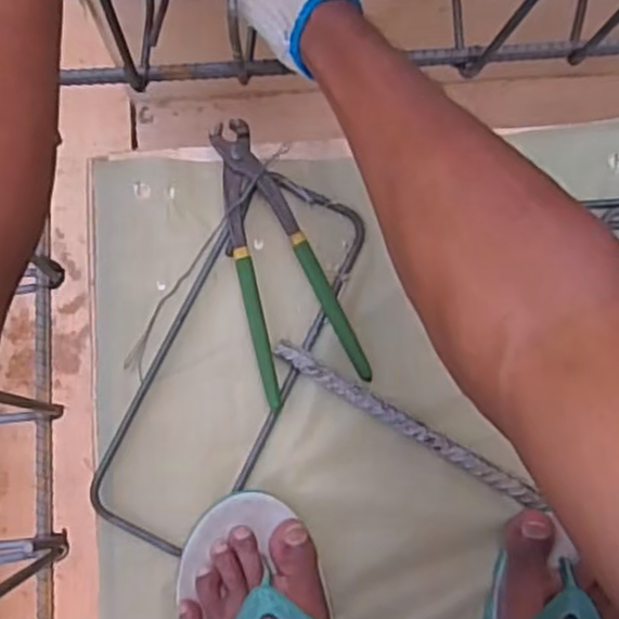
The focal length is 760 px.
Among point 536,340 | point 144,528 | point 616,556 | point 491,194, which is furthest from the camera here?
point 144,528

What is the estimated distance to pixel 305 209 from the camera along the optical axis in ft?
1.962

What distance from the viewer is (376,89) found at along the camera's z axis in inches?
16.27

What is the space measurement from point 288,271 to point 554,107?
0.437 meters

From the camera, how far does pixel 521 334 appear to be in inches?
12.48

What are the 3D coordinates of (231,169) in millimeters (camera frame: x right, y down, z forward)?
(-60, -106, 580)

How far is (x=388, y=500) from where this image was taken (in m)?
0.575

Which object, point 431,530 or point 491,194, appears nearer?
point 491,194

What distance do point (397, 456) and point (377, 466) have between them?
0.054 ft

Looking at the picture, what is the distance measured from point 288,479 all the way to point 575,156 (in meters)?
0.336

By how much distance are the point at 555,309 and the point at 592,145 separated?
34.2cm

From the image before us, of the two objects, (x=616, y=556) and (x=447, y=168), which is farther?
(x=447, y=168)

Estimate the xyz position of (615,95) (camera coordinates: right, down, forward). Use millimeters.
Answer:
(337, -235, 860)

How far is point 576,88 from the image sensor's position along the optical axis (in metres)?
0.858

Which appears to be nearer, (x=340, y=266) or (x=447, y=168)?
(x=447, y=168)

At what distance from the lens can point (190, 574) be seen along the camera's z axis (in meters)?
0.548

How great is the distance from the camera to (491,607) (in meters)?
0.569

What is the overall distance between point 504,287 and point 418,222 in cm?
6.2

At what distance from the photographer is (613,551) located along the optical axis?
0.250 metres

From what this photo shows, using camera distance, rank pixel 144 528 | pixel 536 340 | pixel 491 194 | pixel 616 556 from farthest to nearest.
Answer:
pixel 144 528
pixel 491 194
pixel 536 340
pixel 616 556

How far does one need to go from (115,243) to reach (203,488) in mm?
204

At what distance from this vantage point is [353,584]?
22.41 inches

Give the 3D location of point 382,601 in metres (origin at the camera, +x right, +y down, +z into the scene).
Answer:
(0.054, 0.219, 0.568)
